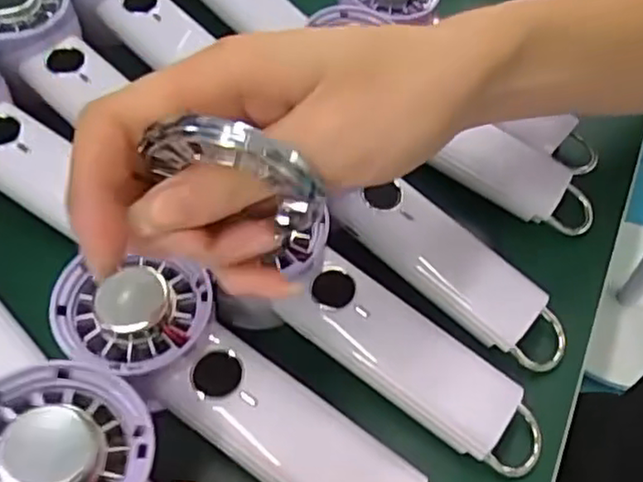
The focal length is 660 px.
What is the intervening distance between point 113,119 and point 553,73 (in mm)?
172

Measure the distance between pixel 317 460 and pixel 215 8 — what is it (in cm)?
31.7

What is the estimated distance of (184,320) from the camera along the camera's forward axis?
289 mm

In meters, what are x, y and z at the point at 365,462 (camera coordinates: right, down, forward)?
(0.020, 0.093, 0.278)

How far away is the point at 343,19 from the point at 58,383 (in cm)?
25.2

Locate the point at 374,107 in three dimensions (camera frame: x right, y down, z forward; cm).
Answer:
(1.7, -4.1, 20.0)

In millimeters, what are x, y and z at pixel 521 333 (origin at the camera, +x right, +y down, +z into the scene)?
(99, 45, 313)

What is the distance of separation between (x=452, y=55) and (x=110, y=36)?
28.5cm

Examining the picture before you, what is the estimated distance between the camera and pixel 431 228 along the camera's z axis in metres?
0.335

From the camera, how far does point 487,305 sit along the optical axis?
0.320 metres

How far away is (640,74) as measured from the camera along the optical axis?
0.303 metres

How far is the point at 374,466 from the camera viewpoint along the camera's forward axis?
27.8 centimetres

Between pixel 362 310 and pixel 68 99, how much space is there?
0.708 ft

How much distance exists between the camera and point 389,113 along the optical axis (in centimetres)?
20.2

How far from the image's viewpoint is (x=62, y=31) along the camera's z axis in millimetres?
412

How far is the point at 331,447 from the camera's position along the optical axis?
11.02 inches

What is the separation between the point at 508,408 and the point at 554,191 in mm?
133

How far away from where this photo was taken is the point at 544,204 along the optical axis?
355mm
